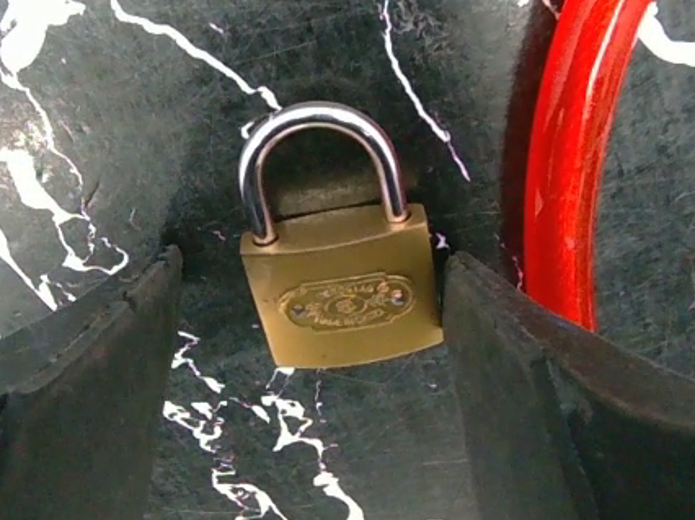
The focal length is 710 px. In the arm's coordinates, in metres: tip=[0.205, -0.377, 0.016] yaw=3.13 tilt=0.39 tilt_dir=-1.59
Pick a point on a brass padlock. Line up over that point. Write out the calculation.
Brass padlock: at (338, 264)
Spot straight below the gripper: (307, 266)
Error right in the picture ≈ 0.006 m
Error up in the picture ≈ 0.006 m
Picture right, in the arm's axes = (cos(yaw), sin(yaw)) = (cos(3.13), sin(3.13)) = (-1.000, 0.012)
Picture up, in the arm's axes = (-sin(yaw), cos(yaw)) = (-0.012, -1.000)
Move = error right × picture right + error up × picture up = 0.006 × (-1.000, 0.012) + 0.006 × (-0.012, -1.000) = (-0.006, -0.006) m
Target = tip + move = (0.205, -0.377) + (-0.006, -0.006) = (0.199, -0.383) m
Length of the move = √((-0.006)² + (-0.006)²) = 0.008 m
Lined up to begin with (within 0.02 m)? 0.008 < 0.02, so yes
